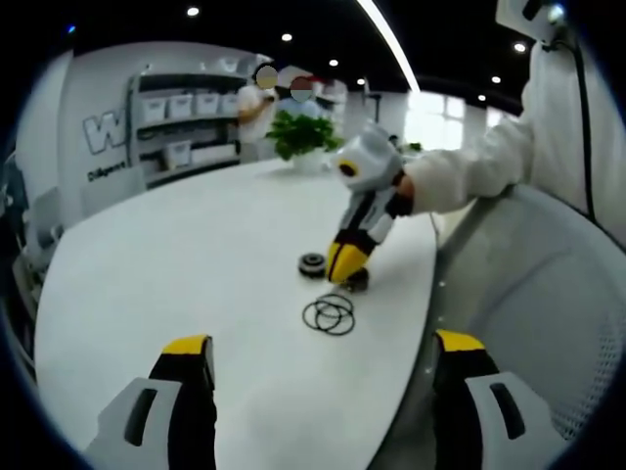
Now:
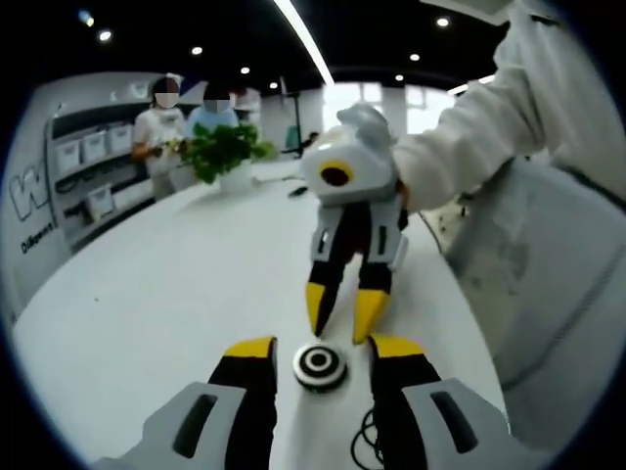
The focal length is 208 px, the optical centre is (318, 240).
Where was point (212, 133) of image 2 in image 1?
[294, 120]
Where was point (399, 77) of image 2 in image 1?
[482, 98]
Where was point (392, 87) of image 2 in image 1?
[474, 106]
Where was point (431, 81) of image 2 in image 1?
[513, 108]
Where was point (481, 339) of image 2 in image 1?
[428, 299]
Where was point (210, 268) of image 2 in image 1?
[272, 214]
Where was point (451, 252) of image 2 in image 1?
[444, 246]
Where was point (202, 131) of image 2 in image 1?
[286, 117]
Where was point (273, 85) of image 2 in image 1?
[360, 81]
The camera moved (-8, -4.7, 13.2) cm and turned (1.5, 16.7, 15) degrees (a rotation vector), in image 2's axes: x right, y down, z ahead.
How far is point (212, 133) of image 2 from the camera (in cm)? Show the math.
Match in image 1: (294, 120)
Lens distortion: too large to triangulate
Depth ≈ 62.8 cm
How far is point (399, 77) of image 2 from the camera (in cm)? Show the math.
Match in image 1: (482, 98)
Lens distortion: too large to triangulate
Depth ≈ 358.2 cm
